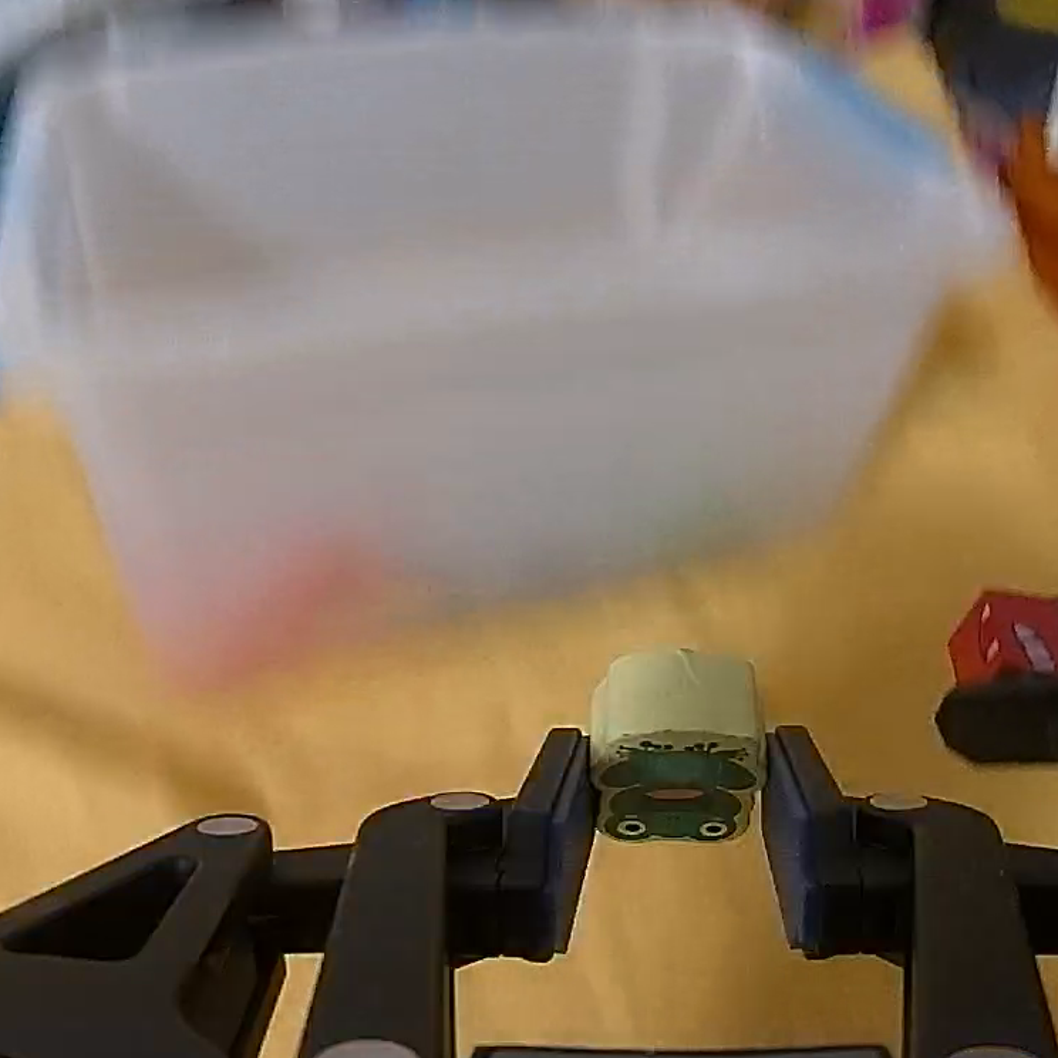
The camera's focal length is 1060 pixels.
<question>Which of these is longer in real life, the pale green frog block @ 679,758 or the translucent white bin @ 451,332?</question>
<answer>translucent white bin</answer>
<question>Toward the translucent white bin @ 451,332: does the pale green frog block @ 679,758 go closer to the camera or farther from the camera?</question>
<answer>farther</answer>
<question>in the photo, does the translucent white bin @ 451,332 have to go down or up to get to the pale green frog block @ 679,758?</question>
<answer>down</answer>
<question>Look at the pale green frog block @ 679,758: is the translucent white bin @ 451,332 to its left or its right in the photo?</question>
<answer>left</answer>
